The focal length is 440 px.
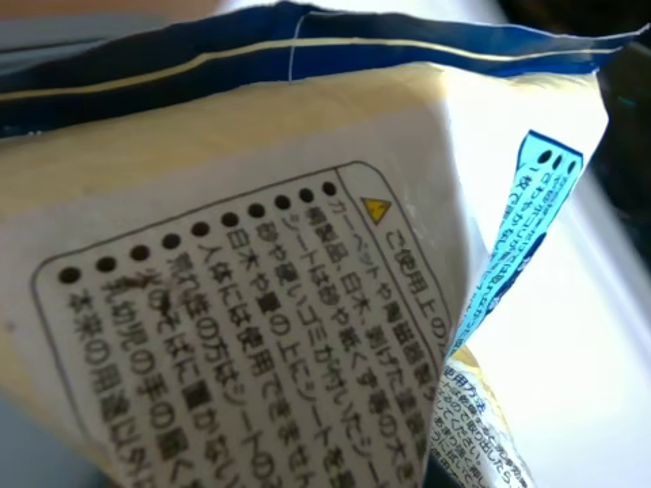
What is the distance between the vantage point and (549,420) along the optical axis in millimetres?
518

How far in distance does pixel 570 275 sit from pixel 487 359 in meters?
0.146

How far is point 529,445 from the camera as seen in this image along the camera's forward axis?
549mm

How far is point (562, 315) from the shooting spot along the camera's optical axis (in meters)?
0.458

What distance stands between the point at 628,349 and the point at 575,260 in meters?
0.108

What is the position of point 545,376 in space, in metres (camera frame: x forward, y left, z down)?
(0.497, -0.248, 0.149)

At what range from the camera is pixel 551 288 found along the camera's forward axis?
453mm

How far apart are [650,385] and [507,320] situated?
0.485 ft

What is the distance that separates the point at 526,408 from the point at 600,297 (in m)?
0.171

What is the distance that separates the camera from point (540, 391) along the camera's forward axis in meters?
0.508

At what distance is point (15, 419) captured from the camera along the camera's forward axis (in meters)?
0.360

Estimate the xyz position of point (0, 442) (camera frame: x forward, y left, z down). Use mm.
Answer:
(349, 265, 162)

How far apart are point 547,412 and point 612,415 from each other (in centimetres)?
6.5

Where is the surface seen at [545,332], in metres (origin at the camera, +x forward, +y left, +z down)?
(0.474, -0.236, 0.095)

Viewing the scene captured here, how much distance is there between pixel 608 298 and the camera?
449 millimetres

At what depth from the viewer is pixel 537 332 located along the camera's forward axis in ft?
1.574

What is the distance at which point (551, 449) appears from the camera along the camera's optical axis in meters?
0.535
